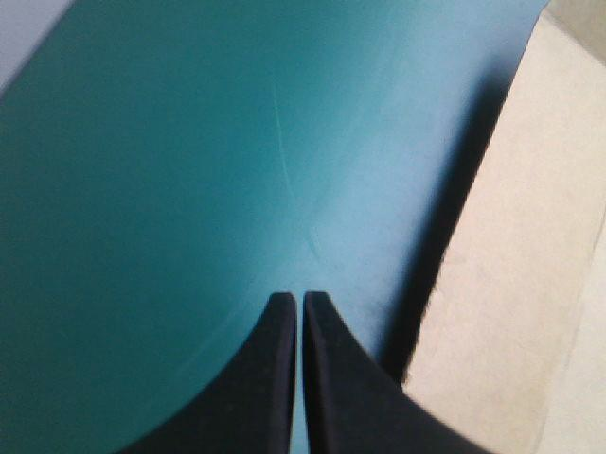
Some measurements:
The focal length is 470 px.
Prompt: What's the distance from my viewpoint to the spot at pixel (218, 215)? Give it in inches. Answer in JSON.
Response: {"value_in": 10.3}

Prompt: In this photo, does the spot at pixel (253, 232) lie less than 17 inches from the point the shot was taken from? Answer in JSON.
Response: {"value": true}

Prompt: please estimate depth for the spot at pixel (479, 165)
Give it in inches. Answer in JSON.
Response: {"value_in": 10.9}

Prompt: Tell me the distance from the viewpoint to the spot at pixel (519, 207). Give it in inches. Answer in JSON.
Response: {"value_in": 11.3}

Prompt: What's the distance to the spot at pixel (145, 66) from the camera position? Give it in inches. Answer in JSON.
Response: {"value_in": 10.7}

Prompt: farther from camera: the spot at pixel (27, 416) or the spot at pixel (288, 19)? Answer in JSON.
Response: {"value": "spot at pixel (288, 19)"}

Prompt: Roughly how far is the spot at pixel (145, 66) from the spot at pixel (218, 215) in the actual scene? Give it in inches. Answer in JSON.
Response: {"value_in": 3.8}

